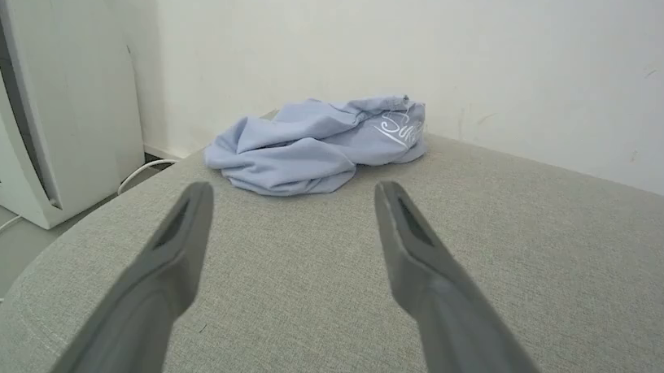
The spot at (645,230) is at a depth of 40 centimetres.
In this photo, of the spot at (537,204) and the spot at (467,252), the more distant one is the spot at (537,204).
The segment joining the spot at (645,230) and the spot at (537,204) has a length of 10 centimetres.
The nearer to the camera, of the spot at (576,321) and the spot at (10,233), is the spot at (576,321).
Of the spot at (603,358) and the spot at (211,36), the one farther from the camera is the spot at (211,36).
